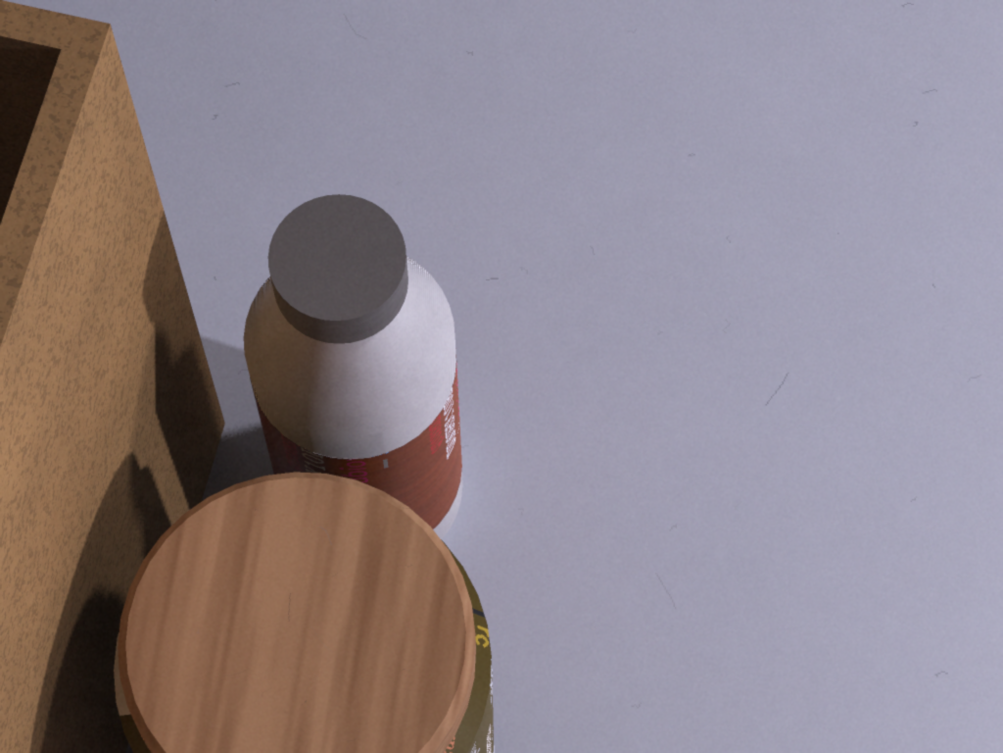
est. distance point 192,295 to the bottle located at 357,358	15.6 centimetres
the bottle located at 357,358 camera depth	58.3 centimetres
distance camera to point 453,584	57.1 centimetres
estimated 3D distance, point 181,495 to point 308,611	11.8 centimetres
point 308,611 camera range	56.9 centimetres
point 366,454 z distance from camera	61.3 centimetres
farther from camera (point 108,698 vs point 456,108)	point 456,108
